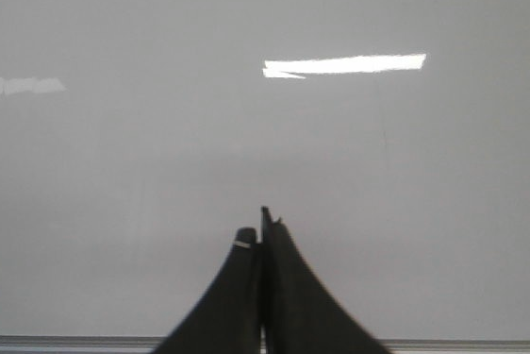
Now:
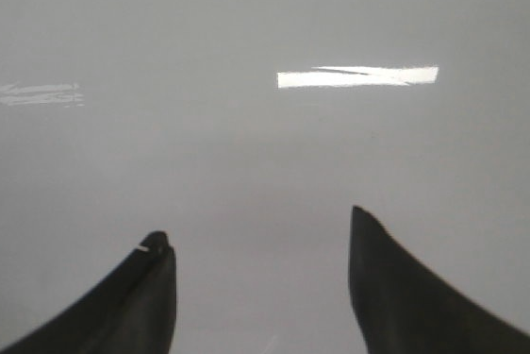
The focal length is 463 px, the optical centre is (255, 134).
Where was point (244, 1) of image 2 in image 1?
out of view
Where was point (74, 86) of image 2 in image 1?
out of view
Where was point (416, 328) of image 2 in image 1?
on the gripper
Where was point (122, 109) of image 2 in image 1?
out of view
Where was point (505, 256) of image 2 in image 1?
[507, 115]
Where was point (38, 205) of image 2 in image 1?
out of view
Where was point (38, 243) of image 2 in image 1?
out of view
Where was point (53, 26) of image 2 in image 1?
out of view
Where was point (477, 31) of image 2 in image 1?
out of view
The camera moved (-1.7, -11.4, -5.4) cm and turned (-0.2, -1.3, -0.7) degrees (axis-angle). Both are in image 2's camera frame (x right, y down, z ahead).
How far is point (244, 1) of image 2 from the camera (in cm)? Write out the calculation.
Match in image 1: out of view, so can't triangulate
Depth: about 39.9 cm
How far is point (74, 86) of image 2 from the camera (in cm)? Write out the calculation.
Match in image 1: out of view, so can't triangulate
Depth: about 42.3 cm
